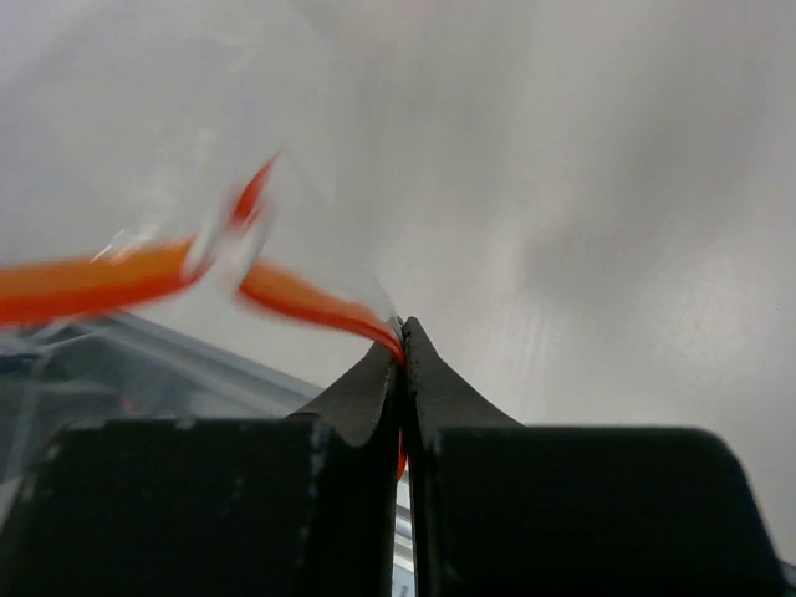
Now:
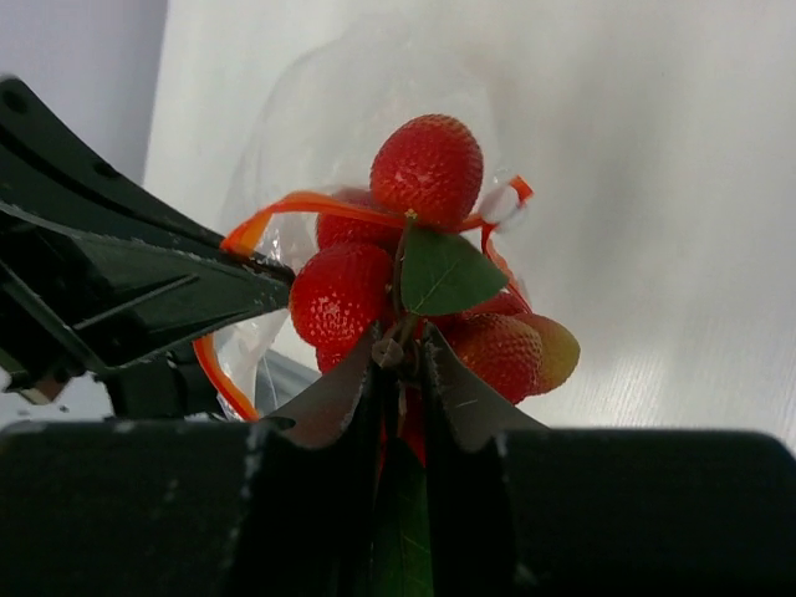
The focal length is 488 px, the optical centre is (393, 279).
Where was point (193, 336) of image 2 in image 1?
moved
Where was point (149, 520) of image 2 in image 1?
on the gripper
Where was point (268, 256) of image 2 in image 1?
moved
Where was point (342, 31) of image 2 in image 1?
out of view
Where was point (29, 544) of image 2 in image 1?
on the gripper
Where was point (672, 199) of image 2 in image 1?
[761, 106]
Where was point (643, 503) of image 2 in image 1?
on the gripper
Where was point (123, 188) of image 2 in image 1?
moved
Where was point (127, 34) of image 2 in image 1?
out of view
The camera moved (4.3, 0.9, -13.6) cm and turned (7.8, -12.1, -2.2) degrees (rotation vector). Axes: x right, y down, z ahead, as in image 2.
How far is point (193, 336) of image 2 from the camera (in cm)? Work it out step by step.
In image 1: it moved, so can't triangulate
Depth by eye ≈ 19.5 cm
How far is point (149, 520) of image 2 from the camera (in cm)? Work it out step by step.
In image 1: it moves with the camera, so can't triangulate
Depth by eye ≈ 3.6 cm
